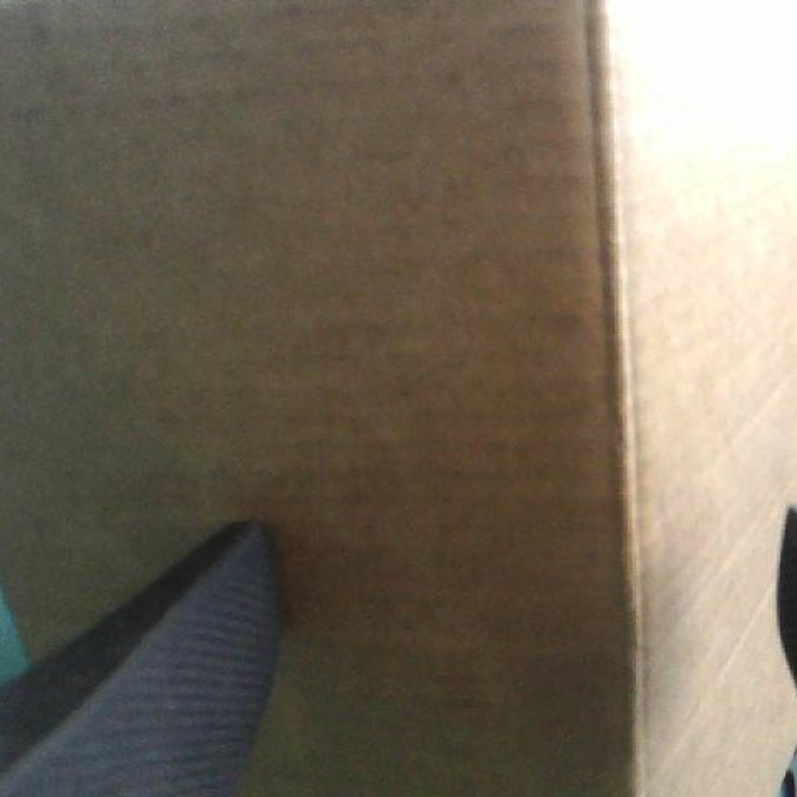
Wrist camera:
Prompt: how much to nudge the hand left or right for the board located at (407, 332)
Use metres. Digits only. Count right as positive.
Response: -0.015

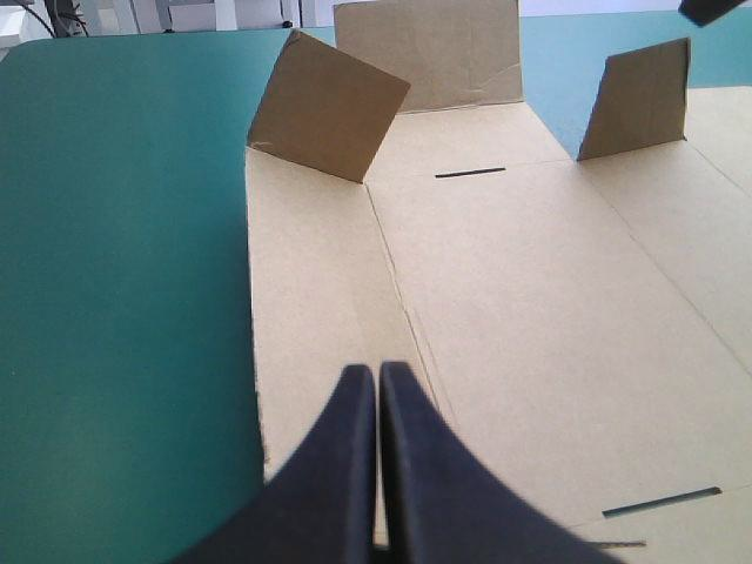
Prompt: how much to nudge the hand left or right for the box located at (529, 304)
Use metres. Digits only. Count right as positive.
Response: +0.102

